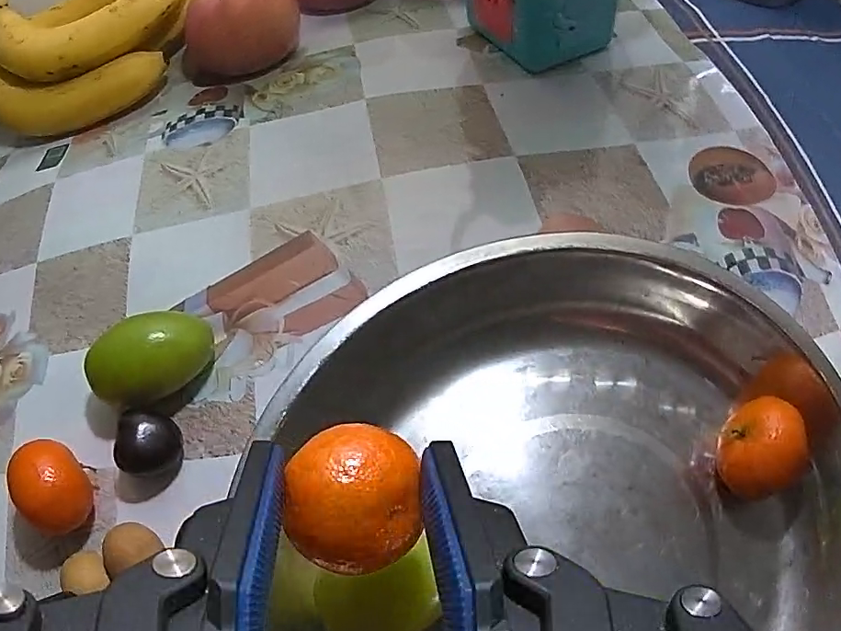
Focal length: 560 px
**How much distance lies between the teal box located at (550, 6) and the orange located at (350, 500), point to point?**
258 millimetres

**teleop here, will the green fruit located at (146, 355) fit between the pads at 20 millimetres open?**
no

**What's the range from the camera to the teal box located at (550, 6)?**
247 millimetres

